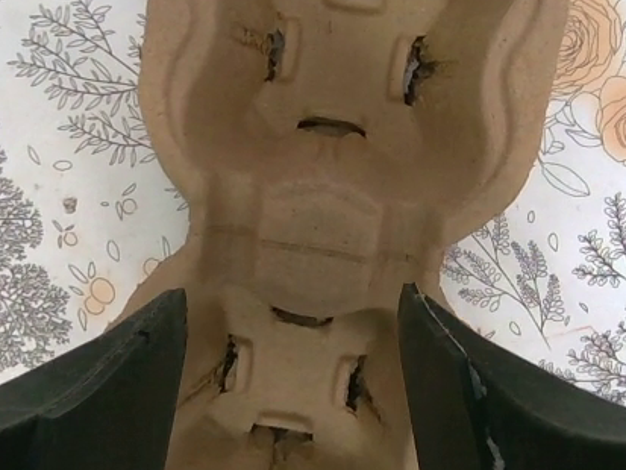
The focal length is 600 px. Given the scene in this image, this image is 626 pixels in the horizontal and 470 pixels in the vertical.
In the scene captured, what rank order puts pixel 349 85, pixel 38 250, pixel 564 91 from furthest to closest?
1. pixel 38 250
2. pixel 564 91
3. pixel 349 85

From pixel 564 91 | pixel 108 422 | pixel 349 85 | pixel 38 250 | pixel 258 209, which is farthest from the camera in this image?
pixel 38 250

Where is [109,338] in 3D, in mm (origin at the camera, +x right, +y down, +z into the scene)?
(-37, 19, 108)

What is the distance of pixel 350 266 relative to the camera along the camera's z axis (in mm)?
161

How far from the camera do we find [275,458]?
20.5cm

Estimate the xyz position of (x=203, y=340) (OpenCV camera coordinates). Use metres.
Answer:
(-0.035, 0.034, 0.192)

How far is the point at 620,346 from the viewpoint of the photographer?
9.27 inches

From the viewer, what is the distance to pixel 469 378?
9.1 cm

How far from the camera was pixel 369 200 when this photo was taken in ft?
0.52

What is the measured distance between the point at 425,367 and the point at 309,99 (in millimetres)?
102

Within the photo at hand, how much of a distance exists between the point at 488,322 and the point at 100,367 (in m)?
0.18

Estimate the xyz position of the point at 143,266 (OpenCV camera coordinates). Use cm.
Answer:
(-6.8, 1.2, 23.7)

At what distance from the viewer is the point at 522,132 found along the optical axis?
153mm

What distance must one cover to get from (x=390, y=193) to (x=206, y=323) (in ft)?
0.25

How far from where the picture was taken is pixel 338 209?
0.517ft

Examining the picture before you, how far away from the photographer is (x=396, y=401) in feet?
0.60

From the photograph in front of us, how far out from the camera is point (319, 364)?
8.02 inches

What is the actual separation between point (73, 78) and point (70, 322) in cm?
9.9

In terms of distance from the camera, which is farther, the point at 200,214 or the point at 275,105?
the point at 275,105

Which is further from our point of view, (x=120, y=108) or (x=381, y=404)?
(x=120, y=108)

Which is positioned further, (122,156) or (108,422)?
(122,156)

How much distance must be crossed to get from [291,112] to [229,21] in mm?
40

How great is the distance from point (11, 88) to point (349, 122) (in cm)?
13.3
